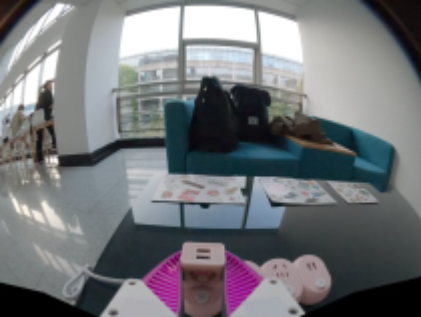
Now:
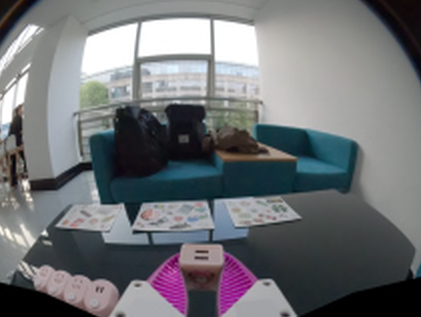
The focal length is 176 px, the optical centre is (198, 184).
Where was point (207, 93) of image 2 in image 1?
[254, 81]
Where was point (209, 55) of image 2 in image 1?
[256, 43]
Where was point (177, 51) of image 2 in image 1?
[223, 36]
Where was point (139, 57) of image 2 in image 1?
[184, 38]
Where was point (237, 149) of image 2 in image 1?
[310, 137]
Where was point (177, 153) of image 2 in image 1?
[245, 134]
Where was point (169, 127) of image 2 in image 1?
[238, 107]
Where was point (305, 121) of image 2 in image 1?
[349, 120]
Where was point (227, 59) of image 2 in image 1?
[273, 50]
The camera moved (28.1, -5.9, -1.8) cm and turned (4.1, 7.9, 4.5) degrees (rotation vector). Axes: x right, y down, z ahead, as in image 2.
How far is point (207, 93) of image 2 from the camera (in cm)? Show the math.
Same point in image 1: (254, 81)
Lens distortion: too large to triangulate
Depth by eye ~ 264.0 cm
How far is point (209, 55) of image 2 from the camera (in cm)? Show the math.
Same point in image 1: (256, 43)
Lens distortion: too large to triangulate
Depth by eye ~ 237.5 cm
